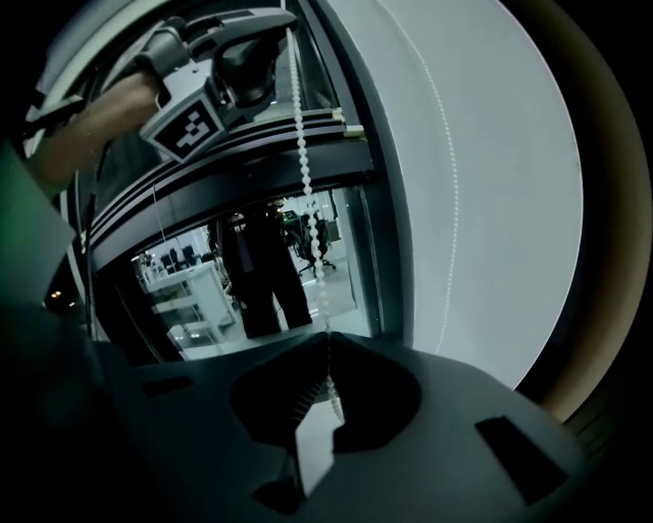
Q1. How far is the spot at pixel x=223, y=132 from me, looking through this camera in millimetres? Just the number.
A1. 194

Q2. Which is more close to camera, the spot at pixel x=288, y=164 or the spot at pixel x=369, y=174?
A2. spot at pixel x=288, y=164

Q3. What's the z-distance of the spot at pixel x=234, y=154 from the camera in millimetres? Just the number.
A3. 214

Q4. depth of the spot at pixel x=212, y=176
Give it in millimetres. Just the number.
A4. 222

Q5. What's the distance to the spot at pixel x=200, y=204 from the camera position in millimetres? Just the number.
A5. 230

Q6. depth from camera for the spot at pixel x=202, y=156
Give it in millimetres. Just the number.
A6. 202

